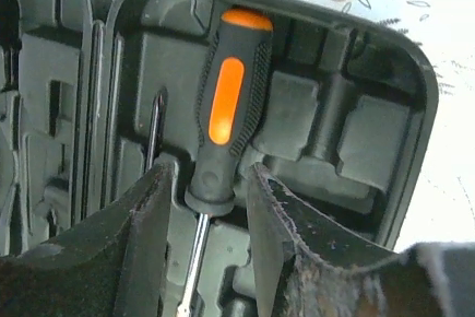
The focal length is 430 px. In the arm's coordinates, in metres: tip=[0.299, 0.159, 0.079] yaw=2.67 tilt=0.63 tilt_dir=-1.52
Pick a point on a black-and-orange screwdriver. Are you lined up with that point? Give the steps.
Black-and-orange screwdriver: at (236, 70)
Where the gripper would land if it went straight down: (243, 130)
Error right in the image ~ -0.002 m
Error up in the image ~ 0.027 m
Image right, in the arm's axes = (cos(yaw), sin(yaw)) = (cos(2.67), sin(2.67)) = (-0.891, 0.454)
Image up, in the arm's axes = (-sin(yaw), cos(yaw)) = (-0.454, -0.891)
Move = error right * image right + error up * image up = -0.002 * (-0.891, 0.454) + 0.027 * (-0.454, -0.891) = (-0.010, -0.025) m
Target = tip + move = (0.299, 0.159) + (-0.010, -0.025) = (0.289, 0.134) m
Distance to move = sqrt((-0.010)**2 + (-0.025)**2) = 0.027 m
Lined up (within 0.02 m)? 0.027 >= 0.02, so no
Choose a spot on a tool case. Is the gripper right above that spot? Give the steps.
Tool case: at (23, 80)
Where the gripper would land if it went straight down: (243, 130)
Error right in the image ~ -0.124 m
Error up in the image ~ 0.011 m
Image right, in the arm's axes = (cos(yaw), sin(yaw)) = (cos(2.67), sin(2.67)) = (-0.891, 0.454)
Image up, in the arm's axes = (-sin(yaw), cos(yaw)) = (-0.454, -0.891)
Move = error right * image right + error up * image up = -0.124 * (-0.891, 0.454) + 0.011 * (-0.454, -0.891) = (0.105, -0.066) m
Target = tip + move = (0.299, 0.159) + (0.105, -0.066) = (0.404, 0.093) m
Distance to move = sqrt(0.105**2 + (-0.066)**2) = 0.124 m
Lined up (within 0.02 m)? 0.124 >= 0.02, so no
